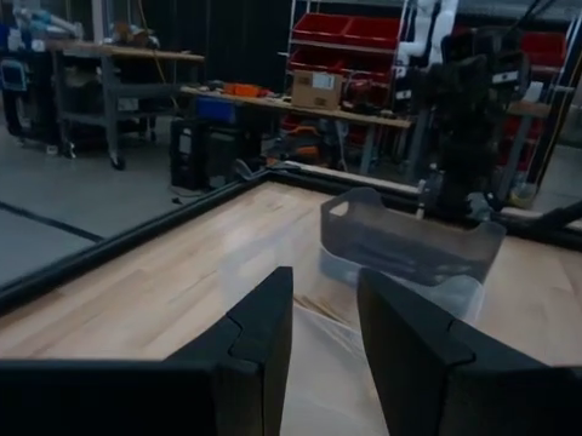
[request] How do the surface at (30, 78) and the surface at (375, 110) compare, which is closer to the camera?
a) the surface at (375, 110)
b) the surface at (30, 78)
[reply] a)
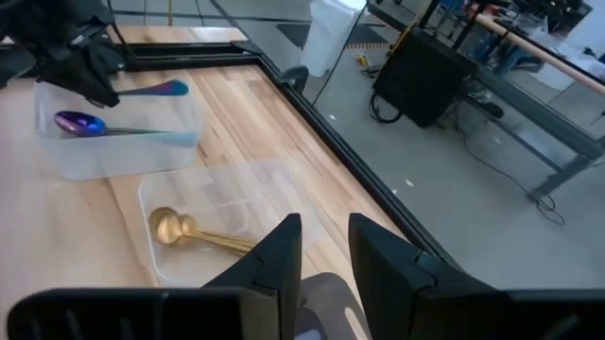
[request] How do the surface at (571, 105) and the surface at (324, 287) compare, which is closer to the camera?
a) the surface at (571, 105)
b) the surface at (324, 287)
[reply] b)
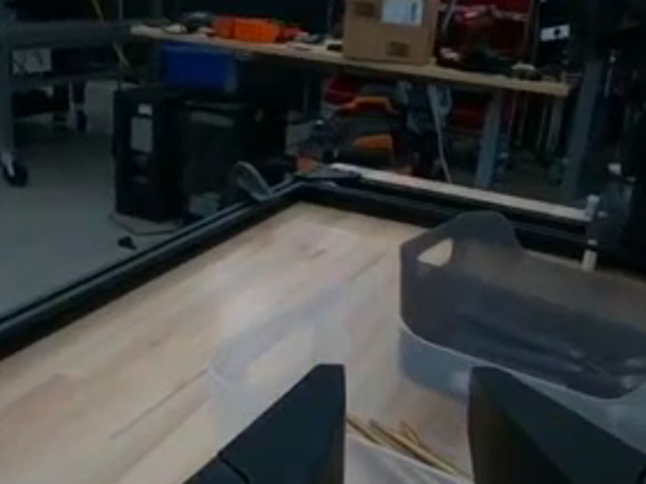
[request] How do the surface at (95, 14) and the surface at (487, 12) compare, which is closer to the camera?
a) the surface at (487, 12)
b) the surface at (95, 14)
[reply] a)
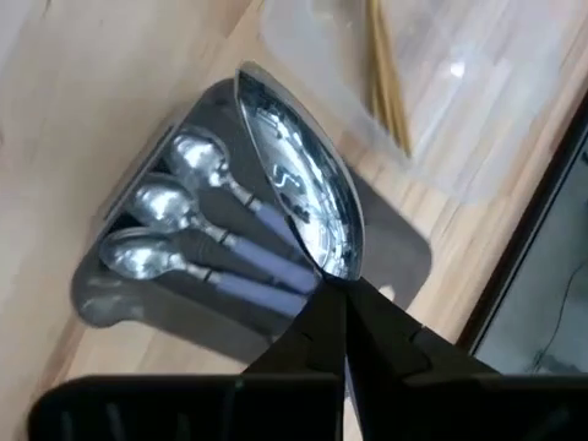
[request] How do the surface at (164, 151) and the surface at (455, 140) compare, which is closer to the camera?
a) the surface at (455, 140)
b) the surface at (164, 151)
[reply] b)
